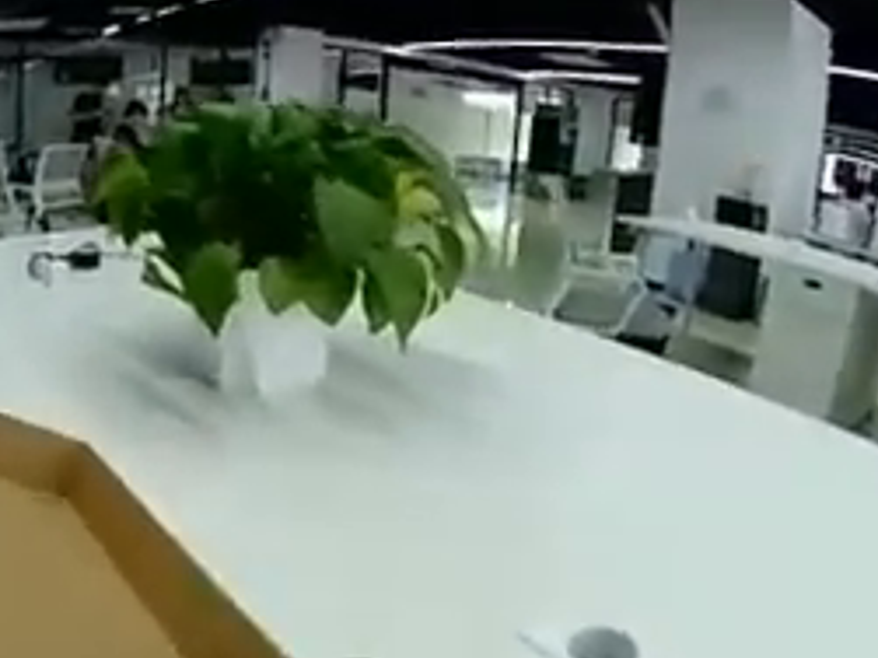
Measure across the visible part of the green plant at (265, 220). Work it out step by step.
Actual size ≈ 36.5 cm
Edge pixels: (98, 214), (476, 228)
Apparent size = √((476 − 98)² + (228 − 214)²) = 378 px
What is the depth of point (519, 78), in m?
5.502
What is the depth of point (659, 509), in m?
0.546
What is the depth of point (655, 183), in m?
5.151
